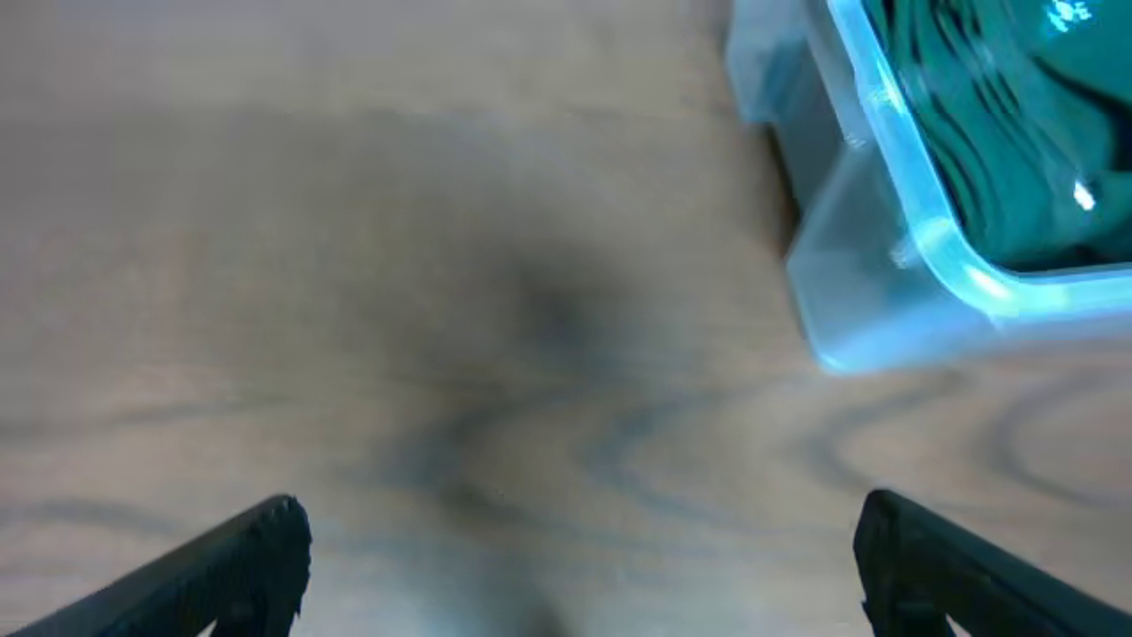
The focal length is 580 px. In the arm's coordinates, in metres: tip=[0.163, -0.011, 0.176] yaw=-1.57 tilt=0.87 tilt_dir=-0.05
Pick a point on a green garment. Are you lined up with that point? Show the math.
Green garment: pixel (1009, 122)
Spot straight below the gripper: (542, 553)
Offset right in the image ≈ 0.177 m
Offset up in the image ≈ 0.155 m
Image right, in the arm's axes = (cos(yaw), sin(yaw)) = (cos(-1.57), sin(-1.57)) = (0.001, -1.000)
Image up, in the arm's axes = (-sin(yaw), cos(yaw)) = (1.000, 0.001)
Move = offset right × image right + offset up × image up = 0.177 × (0.001, -1.000) + 0.155 × (1.000, 0.001) = (0.155, -0.177) m
Target = tip + move = (0.163, -0.011) + (0.155, -0.177) = (0.318, -0.188) m
Length of the move = √(0.155² + (-0.177)²) = 0.235 m
Lined up (within 0.02 m)? 0.235 ≥ 0.02, so no
